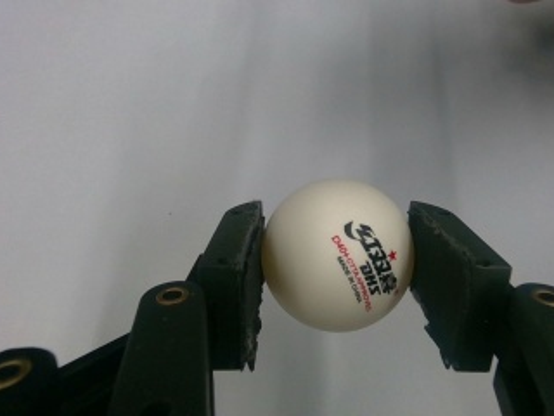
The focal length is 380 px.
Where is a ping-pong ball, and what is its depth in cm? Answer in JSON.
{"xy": [336, 240], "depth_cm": 7.3}
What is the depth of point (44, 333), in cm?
16.7
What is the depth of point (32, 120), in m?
0.21
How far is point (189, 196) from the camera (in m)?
0.19
